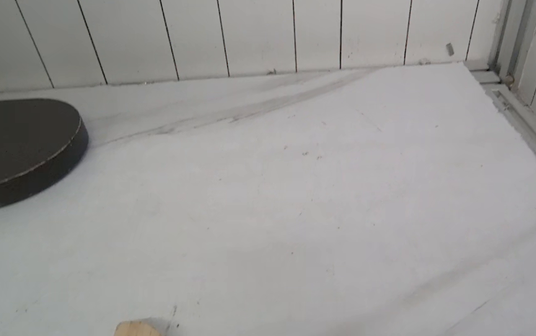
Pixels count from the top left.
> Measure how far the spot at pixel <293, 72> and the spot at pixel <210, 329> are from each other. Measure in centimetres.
30.7 cm
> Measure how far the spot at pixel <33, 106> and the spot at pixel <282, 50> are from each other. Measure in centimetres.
23.6 cm
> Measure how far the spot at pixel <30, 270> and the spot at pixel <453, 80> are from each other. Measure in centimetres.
38.6 cm
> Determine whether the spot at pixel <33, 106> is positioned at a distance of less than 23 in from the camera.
Yes
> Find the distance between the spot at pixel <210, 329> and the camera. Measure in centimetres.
23.0 cm
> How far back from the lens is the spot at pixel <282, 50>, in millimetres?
455 mm
